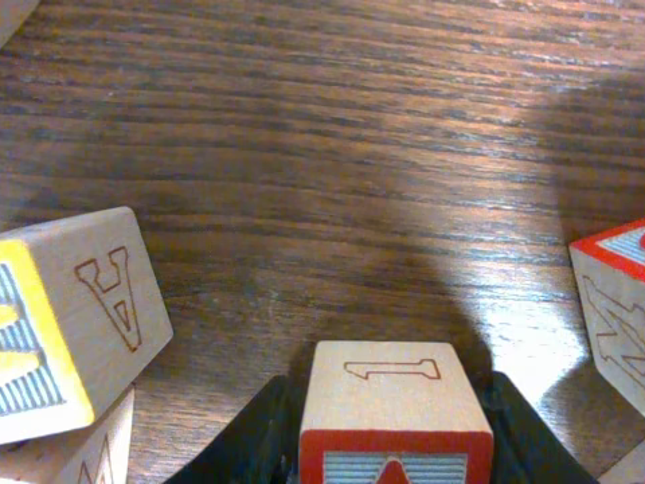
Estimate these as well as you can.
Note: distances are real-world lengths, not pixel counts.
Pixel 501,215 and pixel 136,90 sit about 8 cm from each other.
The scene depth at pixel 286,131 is 9 cm.
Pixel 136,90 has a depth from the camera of 9 cm.
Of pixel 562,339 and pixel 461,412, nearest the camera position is pixel 461,412.
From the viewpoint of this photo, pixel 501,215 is 9 cm away.
